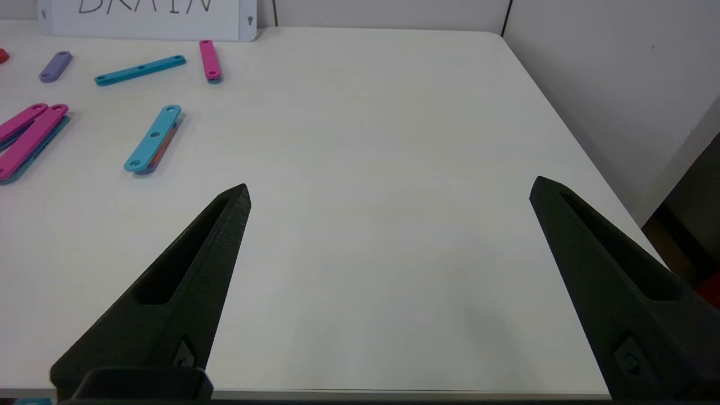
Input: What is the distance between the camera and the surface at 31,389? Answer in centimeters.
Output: About 20.4 centimeters.
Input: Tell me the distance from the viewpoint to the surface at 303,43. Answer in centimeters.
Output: About 58.5 centimeters.
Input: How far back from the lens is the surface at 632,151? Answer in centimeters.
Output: About 39.8 centimeters.
